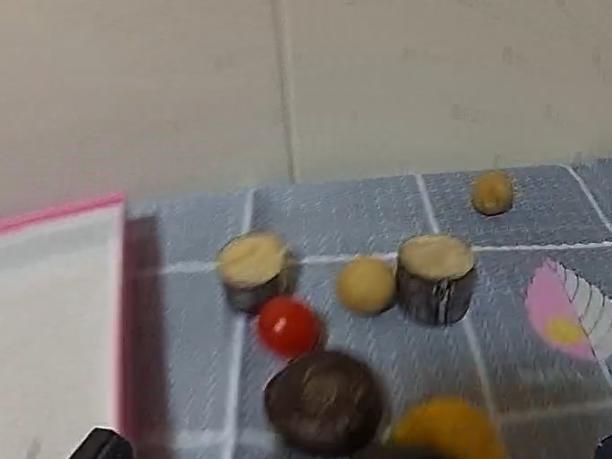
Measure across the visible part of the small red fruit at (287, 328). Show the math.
Actual size ≈ 2.4 cm
Endpoints: (276, 352), (301, 301)
Apparent size = √((301 − 276)² + (352 − 301)²) = 57 px
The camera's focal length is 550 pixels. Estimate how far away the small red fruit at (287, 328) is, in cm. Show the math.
Depth = focal length × actual size / apparent size = 550 × 2.4 / 57 = 23.2 cm
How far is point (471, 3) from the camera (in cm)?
29.0
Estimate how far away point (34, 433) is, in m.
0.202
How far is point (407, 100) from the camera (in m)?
0.327
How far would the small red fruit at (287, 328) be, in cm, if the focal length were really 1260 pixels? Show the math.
Depth = focal length × actual size / apparent size = 1260 × 2.4 / 57 = 53.1 cm
